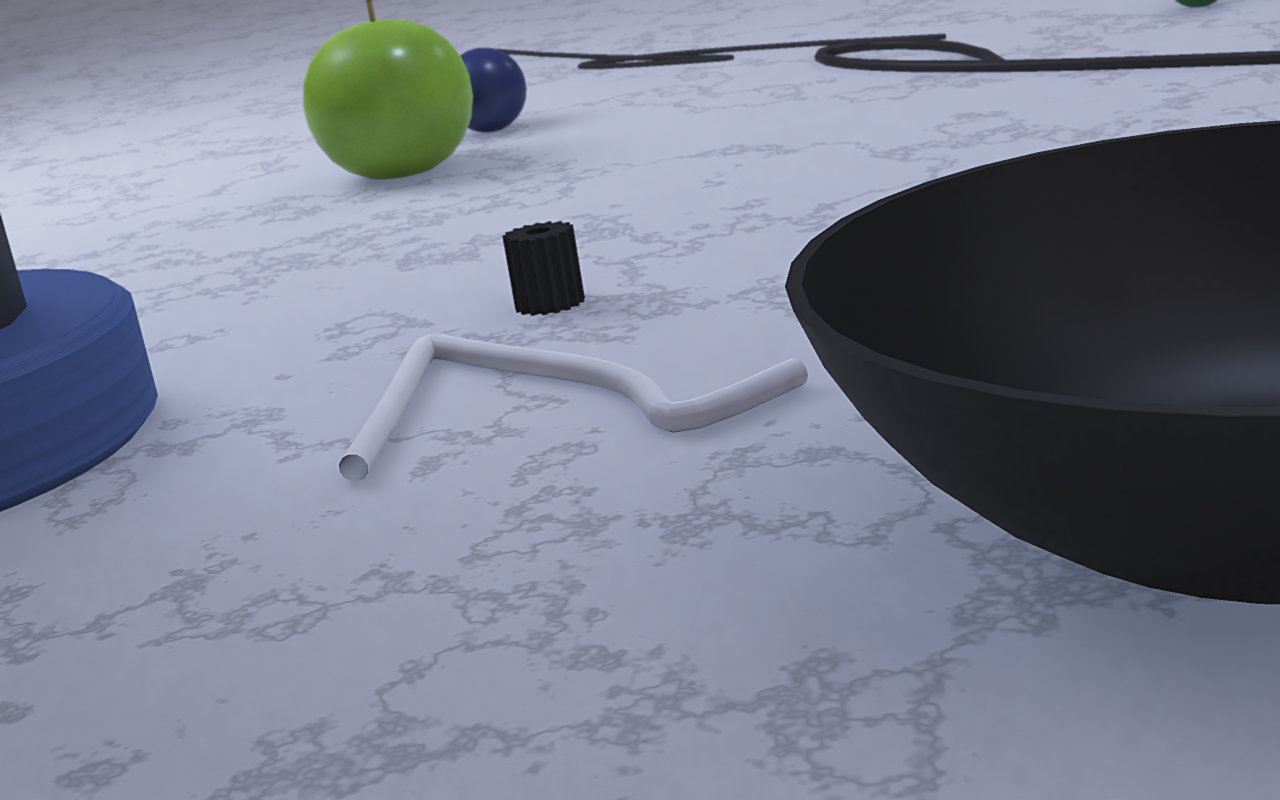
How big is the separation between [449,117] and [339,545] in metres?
0.37

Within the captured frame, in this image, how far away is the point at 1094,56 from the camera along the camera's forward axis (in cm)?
74.3

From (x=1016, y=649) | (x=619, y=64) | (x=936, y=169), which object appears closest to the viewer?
(x=1016, y=649)

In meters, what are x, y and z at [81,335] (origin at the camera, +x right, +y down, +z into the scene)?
(-0.139, -0.016, 0.406)

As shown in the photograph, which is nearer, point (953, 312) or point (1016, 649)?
point (1016, 649)

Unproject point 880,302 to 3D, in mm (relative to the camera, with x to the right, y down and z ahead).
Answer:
(48, -19, 326)

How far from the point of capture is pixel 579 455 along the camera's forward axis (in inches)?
14.66

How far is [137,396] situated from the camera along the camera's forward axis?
0.43 meters

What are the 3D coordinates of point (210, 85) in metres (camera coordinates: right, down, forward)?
(-0.291, -0.213, 1.109)

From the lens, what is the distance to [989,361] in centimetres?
33.7

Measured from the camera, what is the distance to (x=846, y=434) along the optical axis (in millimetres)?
361

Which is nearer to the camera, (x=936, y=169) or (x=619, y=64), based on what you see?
(x=936, y=169)

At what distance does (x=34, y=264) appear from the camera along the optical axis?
650mm

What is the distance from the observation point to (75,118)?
1049 mm

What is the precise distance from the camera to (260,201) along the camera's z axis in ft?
2.31

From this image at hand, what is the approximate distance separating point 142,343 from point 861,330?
0.22 m

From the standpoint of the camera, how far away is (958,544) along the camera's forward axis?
0.30m

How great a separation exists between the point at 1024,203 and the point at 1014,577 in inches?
4.00

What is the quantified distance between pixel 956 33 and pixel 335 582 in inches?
24.58

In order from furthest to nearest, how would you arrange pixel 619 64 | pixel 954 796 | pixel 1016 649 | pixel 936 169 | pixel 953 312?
1. pixel 619 64
2. pixel 936 169
3. pixel 953 312
4. pixel 1016 649
5. pixel 954 796

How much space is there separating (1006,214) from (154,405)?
23.1cm

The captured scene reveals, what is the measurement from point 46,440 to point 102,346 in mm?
30
